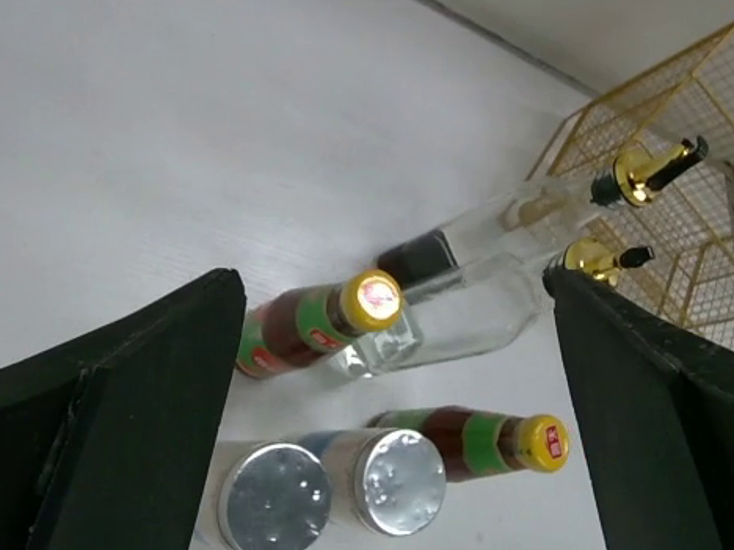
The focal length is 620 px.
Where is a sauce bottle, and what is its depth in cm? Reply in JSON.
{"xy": [308, 325], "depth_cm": 35.4}
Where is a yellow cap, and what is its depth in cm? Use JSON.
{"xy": [370, 296], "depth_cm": 32.2}
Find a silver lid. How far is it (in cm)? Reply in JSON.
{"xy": [276, 492], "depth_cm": 30.9}
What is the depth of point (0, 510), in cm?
6.4
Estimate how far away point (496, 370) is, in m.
0.59
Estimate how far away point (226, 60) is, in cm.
52.6
